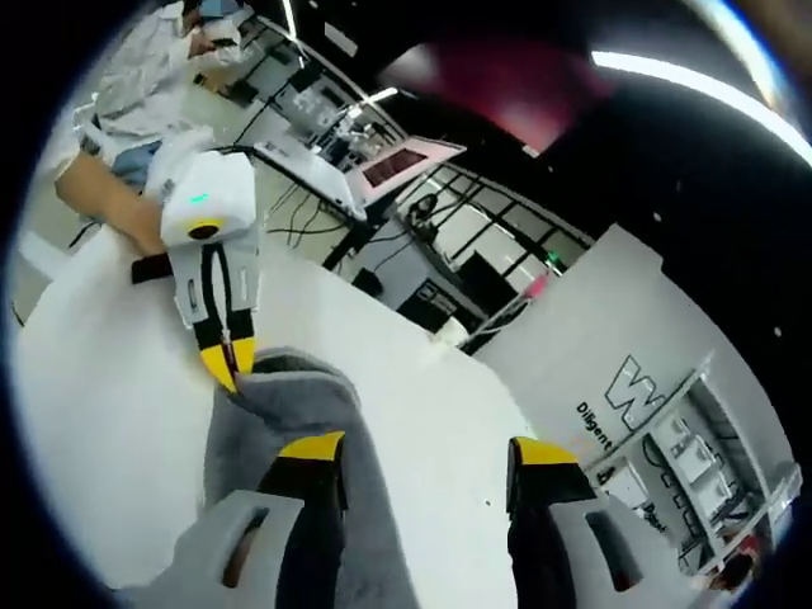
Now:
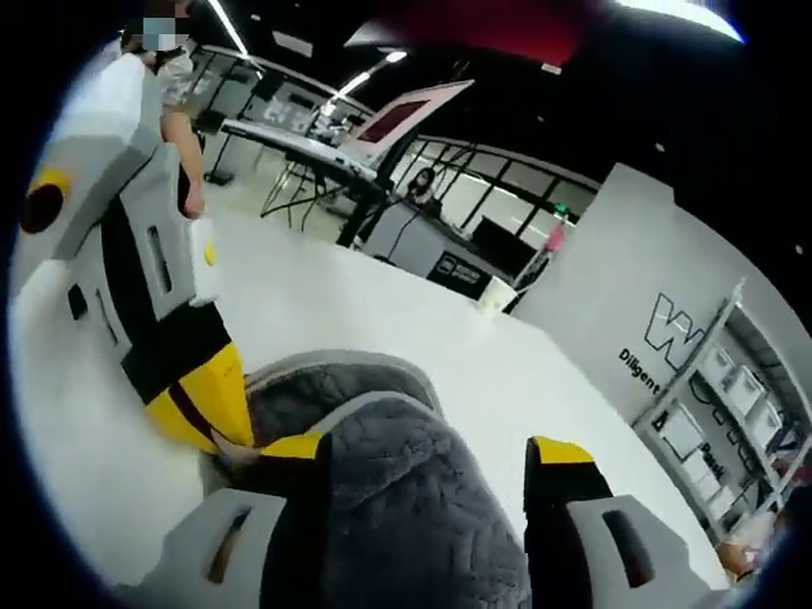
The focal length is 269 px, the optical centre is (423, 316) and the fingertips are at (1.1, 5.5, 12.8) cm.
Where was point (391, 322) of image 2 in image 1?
[347, 339]
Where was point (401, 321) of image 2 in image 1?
[357, 342]
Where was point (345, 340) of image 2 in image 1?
[305, 341]
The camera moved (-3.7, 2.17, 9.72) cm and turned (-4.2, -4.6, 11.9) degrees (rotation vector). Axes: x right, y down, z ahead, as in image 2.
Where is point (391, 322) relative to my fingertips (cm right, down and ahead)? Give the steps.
Match in image 1: (347, 339)
Lens distortion: too large to triangulate
Depth ≈ 31.5 cm
Right of the camera = (x − centre x) × depth / focal length = (391 − 423) × 31.5 / 269 = -3.7 cm
Down from the camera = (y − centre y) × depth / focal length = (322 − 316) × 31.5 / 269 = 0.7 cm
Offset = (right, down, depth) − fingertips = (-3.7, 0.7, 31.5) − (1.1, 5.5, 12.8) = (-4.8, -4.8, 18.7) cm
Between the fingers? no
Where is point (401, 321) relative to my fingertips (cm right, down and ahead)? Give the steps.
Match in image 1: (357, 342)
Lens distortion: too large to triangulate
Depth ≈ 33.3 cm
Right of the camera = (x − centre x) × depth / focal length = (401 − 423) × 33.3 / 269 = -2.7 cm
Down from the camera = (y − centre y) × depth / focal length = (321 − 316) × 33.3 / 269 = 0.6 cm
Offset = (right, down, depth) − fingertips = (-2.7, 0.6, 33.3) − (1.1, 5.5, 12.8) = (-3.8, -4.9, 20.5) cm
Between the fingers? no
